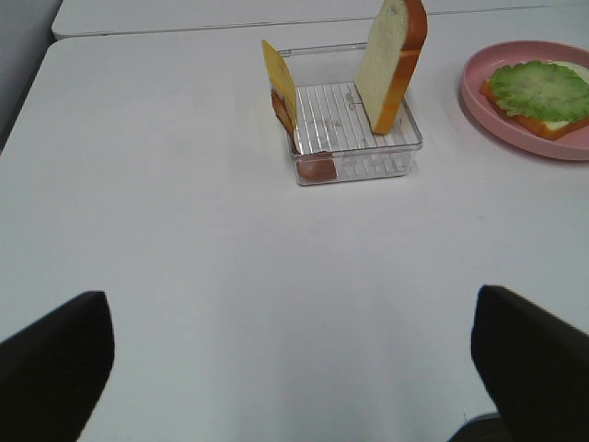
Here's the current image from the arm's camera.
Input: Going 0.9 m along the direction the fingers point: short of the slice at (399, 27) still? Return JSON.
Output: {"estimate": false}
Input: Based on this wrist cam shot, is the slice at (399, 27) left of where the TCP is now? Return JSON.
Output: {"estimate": false}
